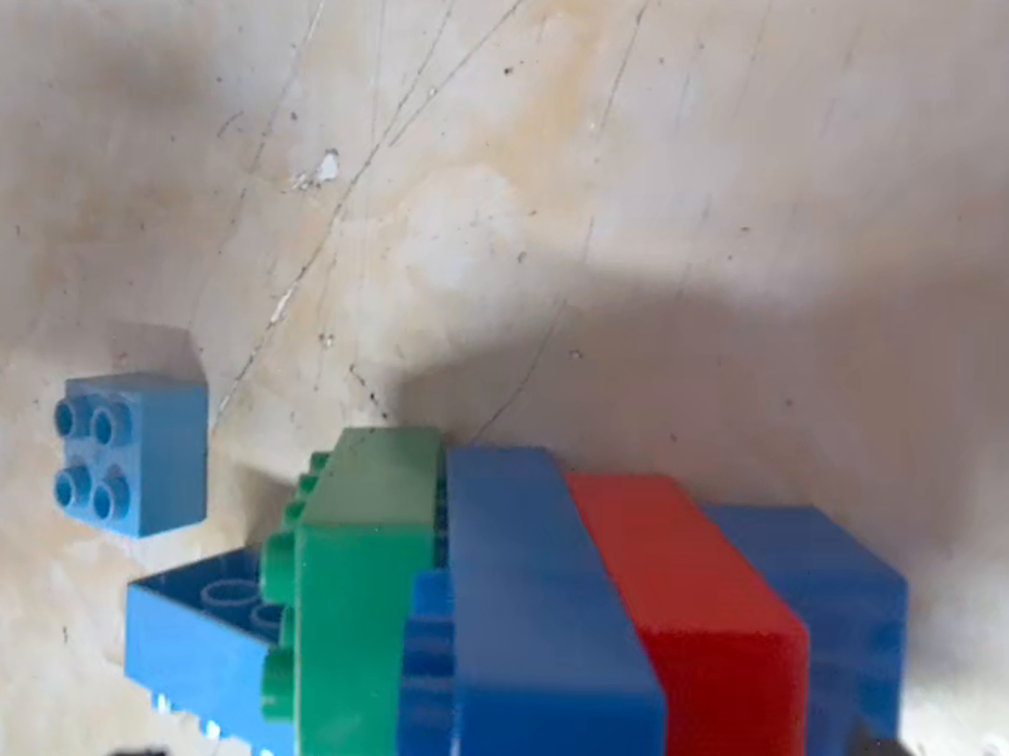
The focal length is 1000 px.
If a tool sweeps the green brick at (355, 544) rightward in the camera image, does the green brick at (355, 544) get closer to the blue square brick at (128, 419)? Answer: no
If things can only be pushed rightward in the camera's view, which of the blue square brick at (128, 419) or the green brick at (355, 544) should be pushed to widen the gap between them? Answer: the green brick
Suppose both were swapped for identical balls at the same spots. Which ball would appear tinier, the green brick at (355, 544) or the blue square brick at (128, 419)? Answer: the blue square brick
